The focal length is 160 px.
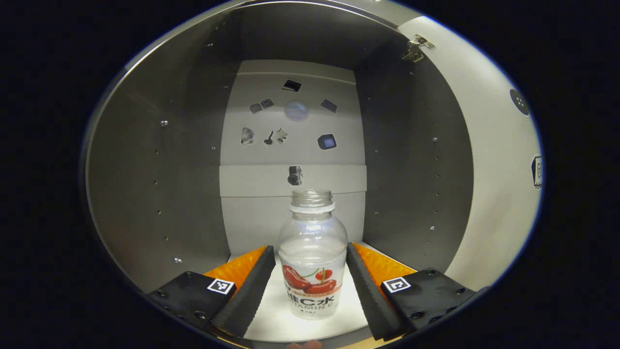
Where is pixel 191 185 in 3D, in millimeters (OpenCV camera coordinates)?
(-182, 14, 182)

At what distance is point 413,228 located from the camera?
0.236 m

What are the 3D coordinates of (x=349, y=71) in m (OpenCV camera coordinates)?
(0.130, -0.417, 0.418)

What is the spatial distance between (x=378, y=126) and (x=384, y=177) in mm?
143

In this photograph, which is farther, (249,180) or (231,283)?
(249,180)

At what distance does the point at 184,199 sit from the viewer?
0.524 ft

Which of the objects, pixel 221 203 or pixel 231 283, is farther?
pixel 221 203

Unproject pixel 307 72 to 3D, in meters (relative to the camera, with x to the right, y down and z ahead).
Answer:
(-0.015, -0.372, 0.388)

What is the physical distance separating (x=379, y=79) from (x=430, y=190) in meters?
0.333

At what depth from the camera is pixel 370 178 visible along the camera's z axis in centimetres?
38.7

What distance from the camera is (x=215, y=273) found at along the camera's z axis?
0.250 feet

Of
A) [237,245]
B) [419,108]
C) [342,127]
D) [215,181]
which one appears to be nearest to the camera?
[419,108]

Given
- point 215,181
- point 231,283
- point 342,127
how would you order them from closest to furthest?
point 231,283, point 215,181, point 342,127

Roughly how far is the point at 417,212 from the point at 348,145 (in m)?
0.258

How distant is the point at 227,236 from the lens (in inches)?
12.43

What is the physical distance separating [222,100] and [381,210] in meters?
0.479

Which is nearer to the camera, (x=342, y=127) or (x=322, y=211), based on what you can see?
(x=322, y=211)

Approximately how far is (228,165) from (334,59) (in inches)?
18.67

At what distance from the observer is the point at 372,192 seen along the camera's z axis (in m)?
0.377

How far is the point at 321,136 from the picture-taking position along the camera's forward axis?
389mm

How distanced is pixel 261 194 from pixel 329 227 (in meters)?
0.249

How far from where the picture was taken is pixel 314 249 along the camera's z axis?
0.373ft

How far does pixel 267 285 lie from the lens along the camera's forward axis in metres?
0.208
